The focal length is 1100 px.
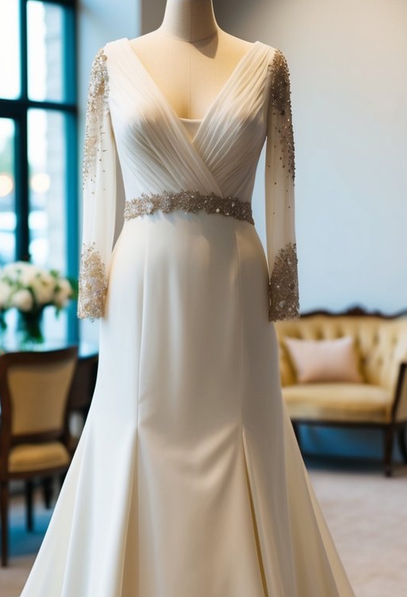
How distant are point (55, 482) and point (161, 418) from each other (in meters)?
3.60

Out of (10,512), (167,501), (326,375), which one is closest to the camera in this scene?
(167,501)

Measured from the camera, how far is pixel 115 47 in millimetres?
2900

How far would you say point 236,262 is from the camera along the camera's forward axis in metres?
2.81

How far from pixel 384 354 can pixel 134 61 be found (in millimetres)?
4467

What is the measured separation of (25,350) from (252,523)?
2.16 meters

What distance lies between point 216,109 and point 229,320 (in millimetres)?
532

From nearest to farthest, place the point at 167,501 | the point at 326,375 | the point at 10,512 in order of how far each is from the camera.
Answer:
1. the point at 167,501
2. the point at 10,512
3. the point at 326,375

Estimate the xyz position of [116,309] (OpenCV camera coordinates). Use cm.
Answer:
(-23, 3, 286)

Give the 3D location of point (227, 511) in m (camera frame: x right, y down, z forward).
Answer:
(0.06, 0.53, 2.73)

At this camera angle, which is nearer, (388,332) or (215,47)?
(215,47)

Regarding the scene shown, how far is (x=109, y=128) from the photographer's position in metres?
2.98

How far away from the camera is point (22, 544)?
16.7ft

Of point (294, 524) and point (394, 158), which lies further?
point (394, 158)

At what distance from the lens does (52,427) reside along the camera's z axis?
4.81 metres

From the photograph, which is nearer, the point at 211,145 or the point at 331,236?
the point at 211,145

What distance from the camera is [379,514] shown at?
18.6 ft

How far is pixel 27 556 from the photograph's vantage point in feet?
16.0

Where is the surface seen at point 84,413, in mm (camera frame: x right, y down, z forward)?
(-634, 615, 5825)

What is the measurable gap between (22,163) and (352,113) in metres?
2.23

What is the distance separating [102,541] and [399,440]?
14.8 ft

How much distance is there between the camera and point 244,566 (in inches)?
106

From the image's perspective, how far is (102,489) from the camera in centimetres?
282
